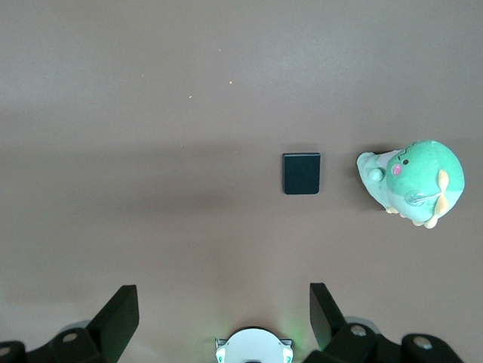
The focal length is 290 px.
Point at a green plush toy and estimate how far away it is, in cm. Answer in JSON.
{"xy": [416, 181], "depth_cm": 41.7}
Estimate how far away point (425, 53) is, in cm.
52.2
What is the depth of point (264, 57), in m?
0.54
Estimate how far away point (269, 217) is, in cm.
62.3
